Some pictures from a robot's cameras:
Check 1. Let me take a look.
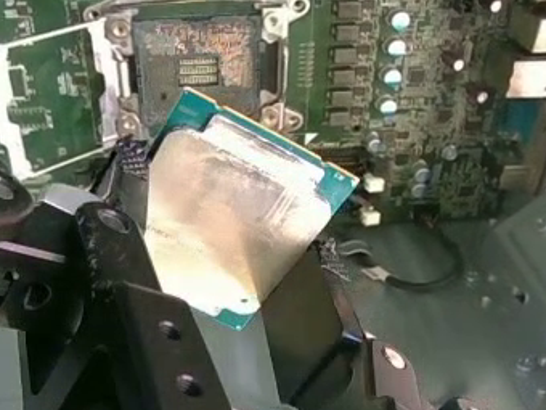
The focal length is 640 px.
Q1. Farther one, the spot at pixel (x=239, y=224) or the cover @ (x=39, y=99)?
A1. the cover @ (x=39, y=99)

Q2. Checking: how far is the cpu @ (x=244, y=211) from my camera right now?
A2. 14.5cm

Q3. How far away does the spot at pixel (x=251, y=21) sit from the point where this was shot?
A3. 30.0cm

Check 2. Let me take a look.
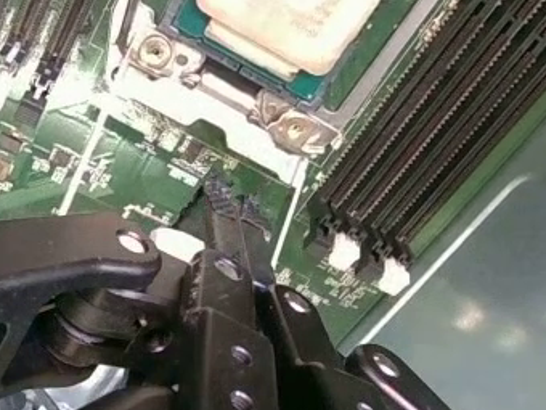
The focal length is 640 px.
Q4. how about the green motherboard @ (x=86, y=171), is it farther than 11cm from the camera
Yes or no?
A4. yes

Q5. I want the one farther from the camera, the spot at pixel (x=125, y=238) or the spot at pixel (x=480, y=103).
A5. the spot at pixel (x=480, y=103)

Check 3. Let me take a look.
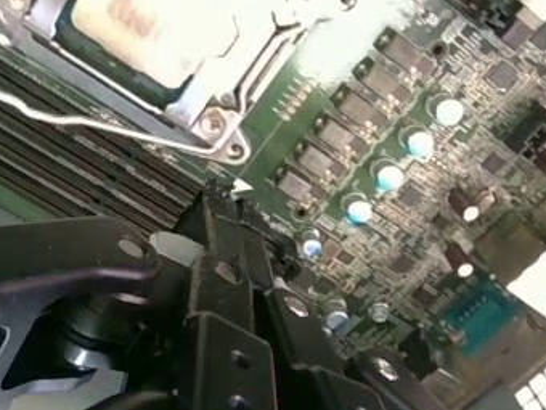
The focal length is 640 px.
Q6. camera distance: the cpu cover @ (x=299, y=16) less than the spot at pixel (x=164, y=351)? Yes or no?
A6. no

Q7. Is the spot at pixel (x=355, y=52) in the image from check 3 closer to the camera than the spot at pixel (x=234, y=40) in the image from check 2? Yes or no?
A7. no

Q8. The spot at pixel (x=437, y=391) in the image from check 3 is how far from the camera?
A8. 23.1cm

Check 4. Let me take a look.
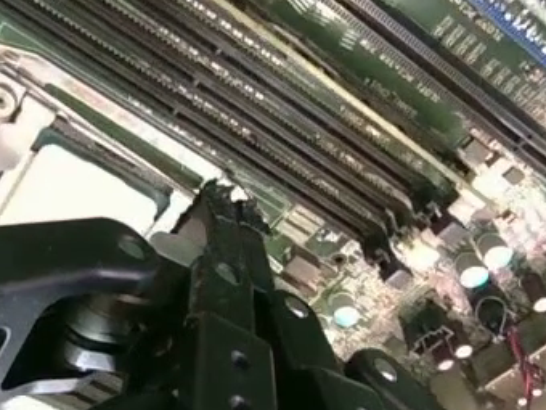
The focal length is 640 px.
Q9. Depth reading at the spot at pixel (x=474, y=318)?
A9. 22.6cm

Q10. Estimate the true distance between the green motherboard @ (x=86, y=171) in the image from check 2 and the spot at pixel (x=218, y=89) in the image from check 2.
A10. 5.0cm

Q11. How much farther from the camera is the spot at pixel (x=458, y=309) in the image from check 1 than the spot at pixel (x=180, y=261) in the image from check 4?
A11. 18.4cm

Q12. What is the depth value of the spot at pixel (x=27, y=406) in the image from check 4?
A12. 23.7cm

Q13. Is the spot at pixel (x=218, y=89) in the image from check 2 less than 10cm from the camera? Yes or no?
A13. no

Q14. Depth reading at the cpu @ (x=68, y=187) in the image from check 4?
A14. 18.0cm

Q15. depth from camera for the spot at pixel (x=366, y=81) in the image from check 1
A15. 32.3cm

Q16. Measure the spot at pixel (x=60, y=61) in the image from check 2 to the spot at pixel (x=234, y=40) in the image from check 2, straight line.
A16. 4.9cm

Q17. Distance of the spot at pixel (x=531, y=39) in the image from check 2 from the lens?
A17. 19.3cm

